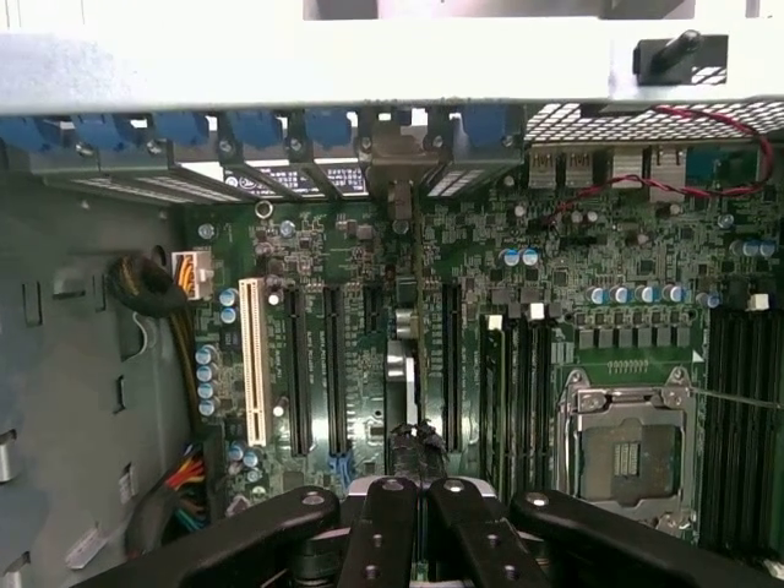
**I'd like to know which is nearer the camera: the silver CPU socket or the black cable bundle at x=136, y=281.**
the black cable bundle

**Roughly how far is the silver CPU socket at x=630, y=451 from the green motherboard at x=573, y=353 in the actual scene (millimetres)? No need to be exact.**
around 63 mm

